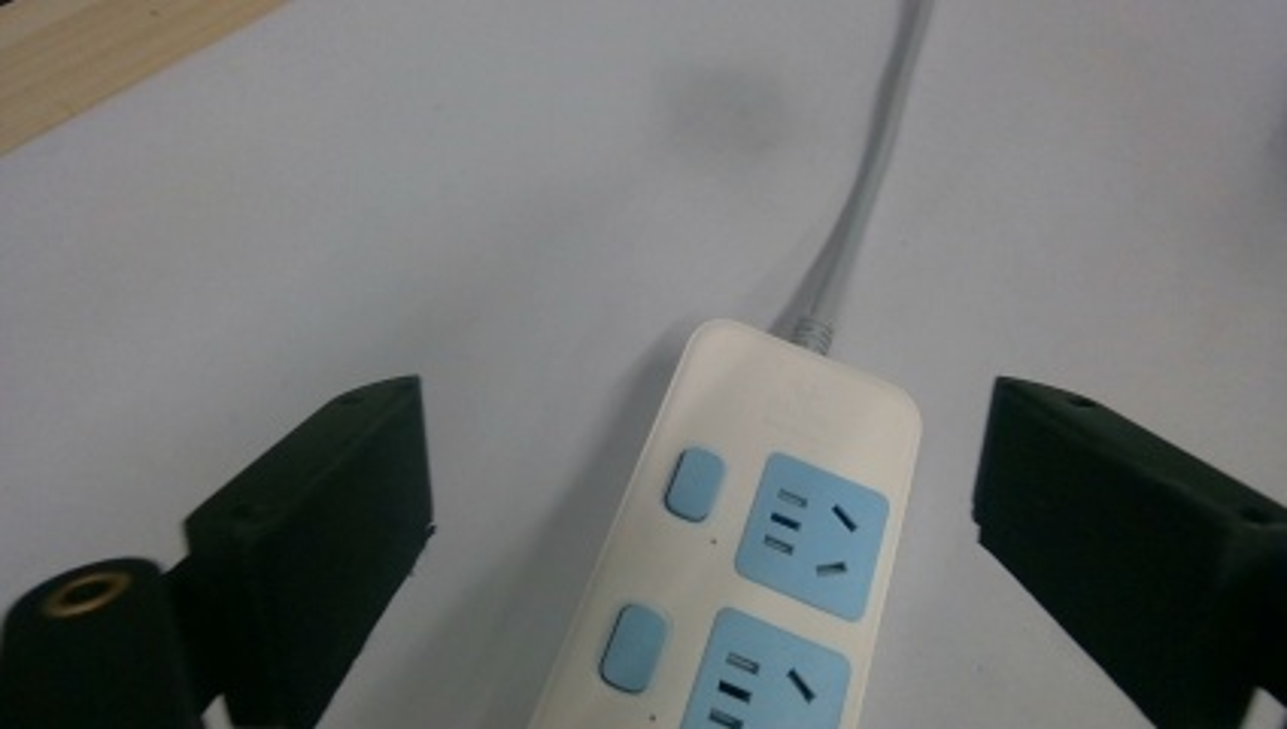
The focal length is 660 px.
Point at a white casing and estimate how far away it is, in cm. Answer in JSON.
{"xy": [766, 399], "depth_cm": 18.4}
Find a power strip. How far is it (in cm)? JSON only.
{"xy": [720, 636], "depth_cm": 15.8}
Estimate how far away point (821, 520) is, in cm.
17.2
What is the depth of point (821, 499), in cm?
17.4
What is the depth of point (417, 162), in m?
0.240
